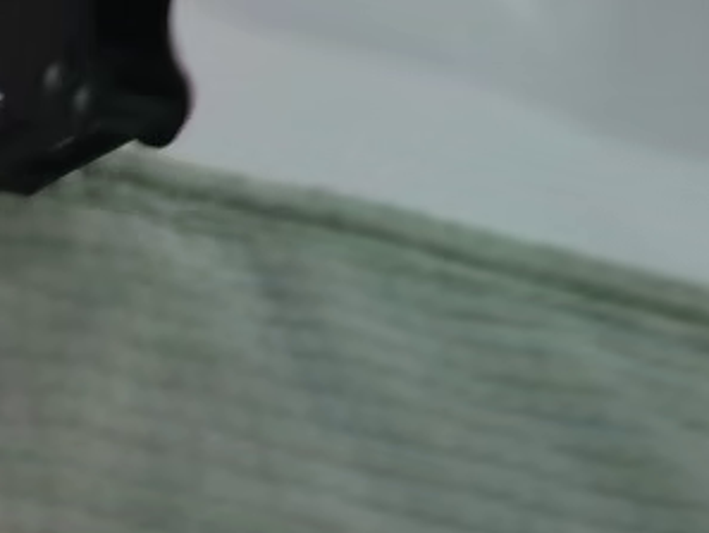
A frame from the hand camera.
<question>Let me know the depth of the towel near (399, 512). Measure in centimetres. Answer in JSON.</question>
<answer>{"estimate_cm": 30.7}</answer>
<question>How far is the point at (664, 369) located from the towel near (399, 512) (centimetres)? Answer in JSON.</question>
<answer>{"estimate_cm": 8.4}</answer>
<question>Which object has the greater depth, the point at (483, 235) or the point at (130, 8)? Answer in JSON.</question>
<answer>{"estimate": "point at (483, 235)"}</answer>
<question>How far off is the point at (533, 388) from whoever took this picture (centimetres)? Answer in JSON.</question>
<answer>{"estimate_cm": 33.9}</answer>
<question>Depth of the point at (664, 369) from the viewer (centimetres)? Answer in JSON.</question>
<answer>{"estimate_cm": 35.2}</answer>
